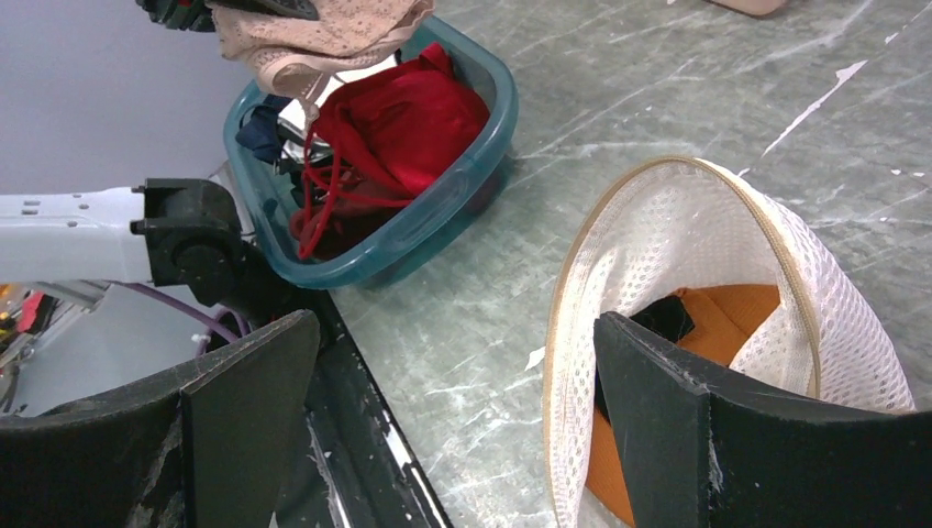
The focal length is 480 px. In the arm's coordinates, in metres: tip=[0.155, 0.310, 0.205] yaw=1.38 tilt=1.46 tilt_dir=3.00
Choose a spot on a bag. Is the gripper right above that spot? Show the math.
Bag: pixel (670, 231)
Where the gripper would land: (551, 401)
Offset right in the picture ≈ 0.069 m
Offset up in the picture ≈ 0.068 m
Picture right, in the arm's axes = (cos(yaw), sin(yaw)) = (cos(1.38), sin(1.38)) = (0.190, 0.982)
Picture up, in the arm's axes = (-sin(yaw), cos(yaw)) = (-0.982, 0.190)
Move = offset right × picture right + offset up × picture up = 0.069 × (0.190, 0.982) + 0.068 × (-0.982, 0.190) = (-0.054, 0.081) m
Target = tip + move = (0.155, 0.310) + (-0.054, 0.081) = (0.101, 0.391) m
Distance to move = √((-0.054)² + 0.081²) = 0.097 m
Lined up (within 0.02 m)? 0.097 ≥ 0.02, so no
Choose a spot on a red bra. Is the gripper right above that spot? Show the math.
Red bra: pixel (407, 116)
Where the gripper would land: (551, 401)
Offset right in the picture ≈ -0.096 m
Offset up in the picture ≈ 0.241 m
Picture right, in the arm's axes = (cos(yaw), sin(yaw)) = (cos(1.38), sin(1.38)) = (0.190, 0.982)
Picture up, in the arm's axes = (-sin(yaw), cos(yaw)) = (-0.982, 0.190)
Move = offset right × picture right + offset up × picture up = -0.096 × (0.190, 0.982) + 0.241 × (-0.982, 0.190) = (-0.255, -0.048) m
Target = tip + move = (0.155, 0.310) + (-0.255, -0.048) = (-0.100, 0.262) m
Distance to move = √((-0.255)² + (-0.048)²) = 0.259 m
Lined up (within 0.02 m)? 0.259 ≥ 0.02, so no
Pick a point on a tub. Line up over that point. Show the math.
Tub: pixel (484, 77)
Where the gripper would land: (551, 401)
Offset right in the picture ≈ -0.037 m
Offset up in the picture ≈ 0.280 m
Picture right, in the arm's axes = (cos(yaw), sin(yaw)) = (cos(1.38), sin(1.38)) = (0.190, 0.982)
Picture up, in the arm's axes = (-sin(yaw), cos(yaw)) = (-0.982, 0.190)
Move = offset right × picture right + offset up × picture up = -0.037 × (0.190, 0.982) + 0.280 × (-0.982, 0.190) = (-0.282, 0.017) m
Target = tip + move = (0.155, 0.310) + (-0.282, 0.017) = (-0.127, 0.327) m
Distance to move = √((-0.282)² + 0.017²) = 0.283 m
Lined up before the move (within 0.02 m)? 0.283 ≥ 0.02, so no
